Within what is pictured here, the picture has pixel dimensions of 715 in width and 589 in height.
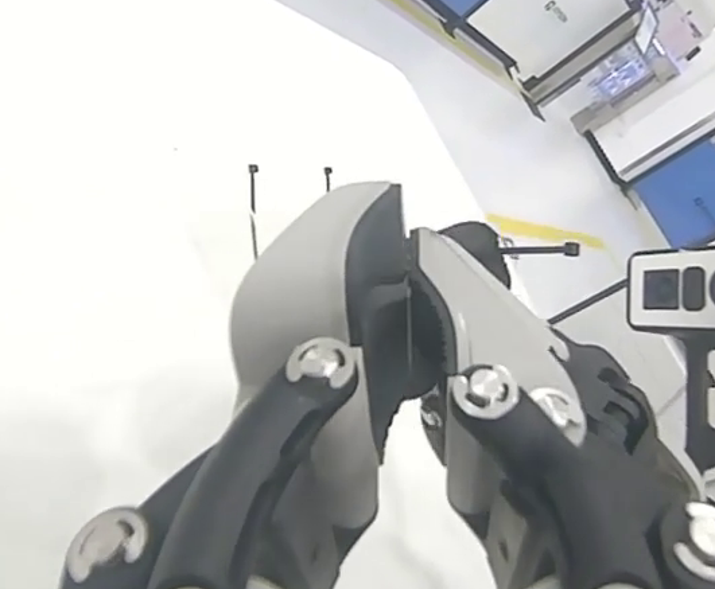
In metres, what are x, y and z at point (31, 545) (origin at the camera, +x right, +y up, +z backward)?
(-0.106, -0.081, -0.217)

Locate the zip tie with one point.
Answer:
(546, 249)

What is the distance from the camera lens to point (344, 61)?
0.600 metres

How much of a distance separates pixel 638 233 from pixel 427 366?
4.070 meters

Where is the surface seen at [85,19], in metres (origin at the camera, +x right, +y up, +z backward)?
(-0.158, 0.161, -0.351)

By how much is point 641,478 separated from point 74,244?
0.264 metres

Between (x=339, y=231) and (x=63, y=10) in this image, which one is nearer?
(x=339, y=231)

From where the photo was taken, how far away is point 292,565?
0.287ft

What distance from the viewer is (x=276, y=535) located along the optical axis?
8.4cm

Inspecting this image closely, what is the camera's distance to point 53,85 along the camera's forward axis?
314 mm

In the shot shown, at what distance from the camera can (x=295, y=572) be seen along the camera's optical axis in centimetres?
8.8

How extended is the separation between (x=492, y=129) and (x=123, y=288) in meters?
2.726

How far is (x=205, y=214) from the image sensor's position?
1.163 ft

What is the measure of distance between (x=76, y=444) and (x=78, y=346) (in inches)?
1.59

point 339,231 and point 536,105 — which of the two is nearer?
point 339,231

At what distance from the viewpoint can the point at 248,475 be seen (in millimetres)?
81

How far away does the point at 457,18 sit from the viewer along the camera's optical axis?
300.1 centimetres

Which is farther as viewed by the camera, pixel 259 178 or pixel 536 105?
pixel 536 105
